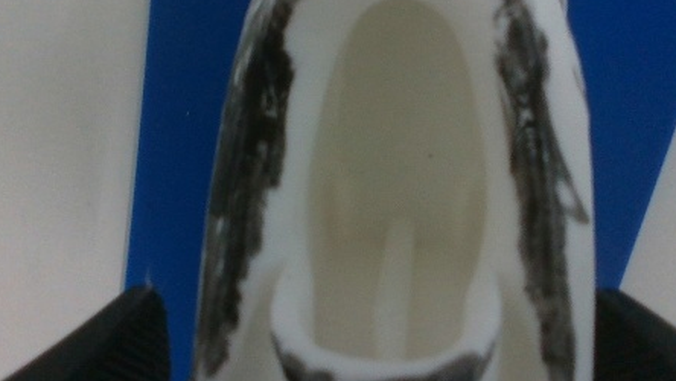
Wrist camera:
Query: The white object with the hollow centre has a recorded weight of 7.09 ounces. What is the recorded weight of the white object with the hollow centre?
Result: The recorded weight of the white object is 7.09 ounces.
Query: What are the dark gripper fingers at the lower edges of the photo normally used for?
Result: Grasping and holding objects
Query: Roughly how far is the mat at (195,35) from the spot at pixel (465,340) in the actual scene, in cm? Answer in a sentence.
Result: It's about 8.5 cm.
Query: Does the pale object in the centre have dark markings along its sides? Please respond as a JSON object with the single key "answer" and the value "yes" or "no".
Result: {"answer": "yes"}
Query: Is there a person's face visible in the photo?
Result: No, there is no person's face visible in the photo.
